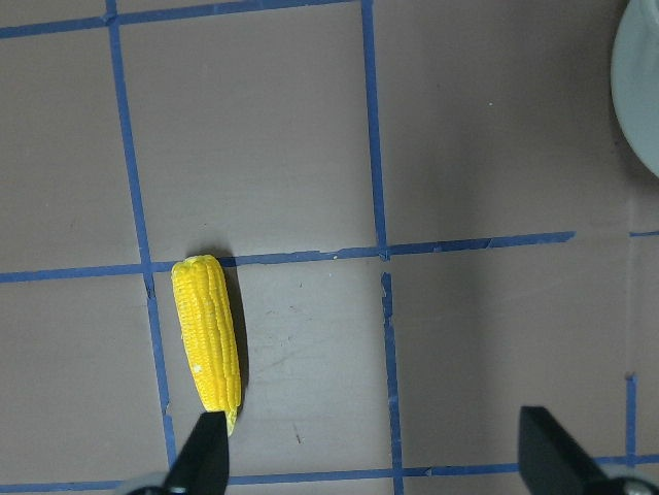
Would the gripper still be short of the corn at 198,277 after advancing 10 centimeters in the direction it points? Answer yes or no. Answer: Yes.
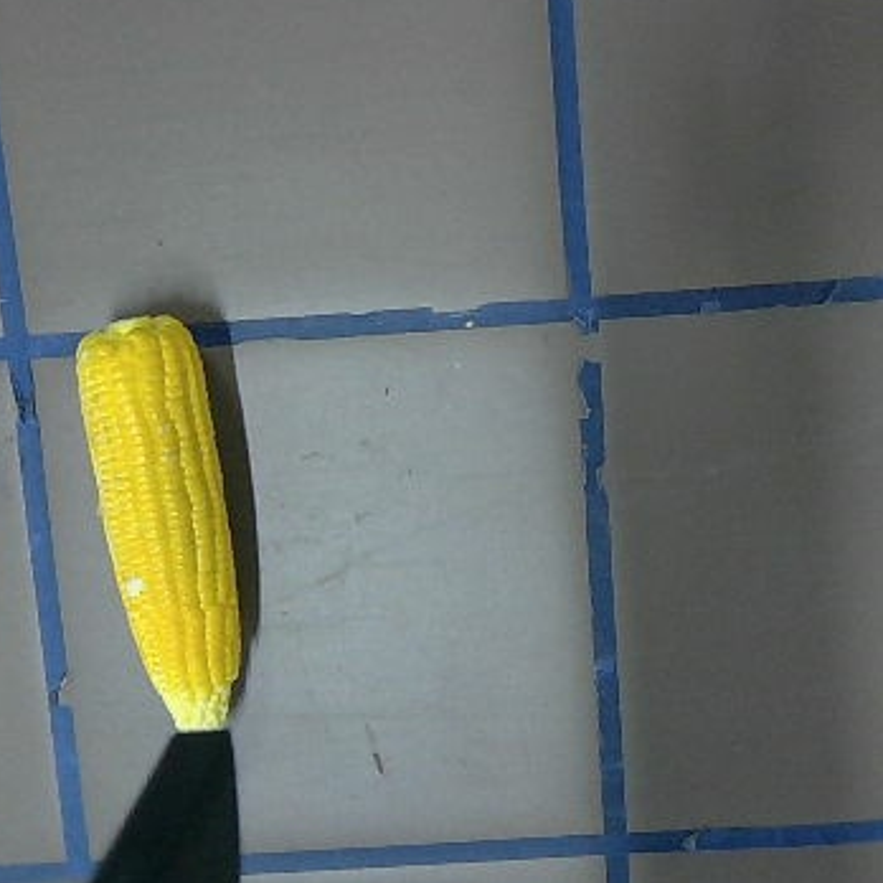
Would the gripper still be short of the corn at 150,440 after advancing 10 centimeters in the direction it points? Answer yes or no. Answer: Yes.
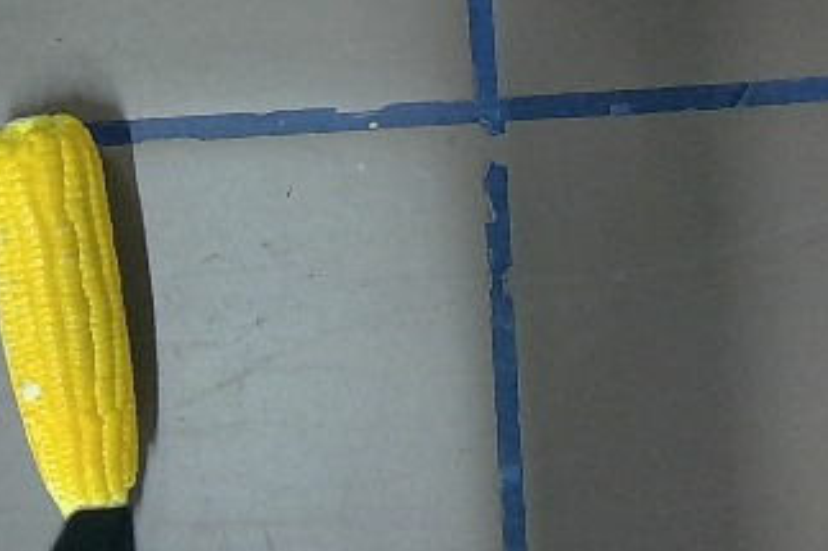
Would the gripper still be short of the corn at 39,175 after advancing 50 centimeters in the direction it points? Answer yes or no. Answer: No.
